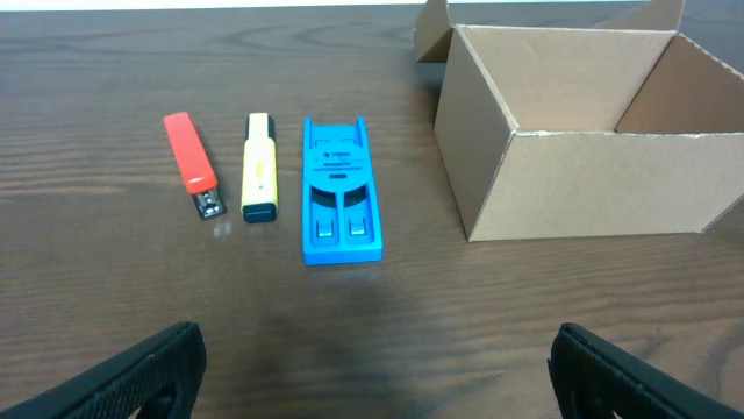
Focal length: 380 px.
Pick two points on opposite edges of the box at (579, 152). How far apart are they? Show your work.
Physical size ≈ 16.6 cm
Endpoints: (579, 29), (579, 235)
Apparent size = 235 - 29 = 206 px
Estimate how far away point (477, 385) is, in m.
0.210
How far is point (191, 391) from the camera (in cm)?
9.1
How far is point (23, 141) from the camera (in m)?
0.320
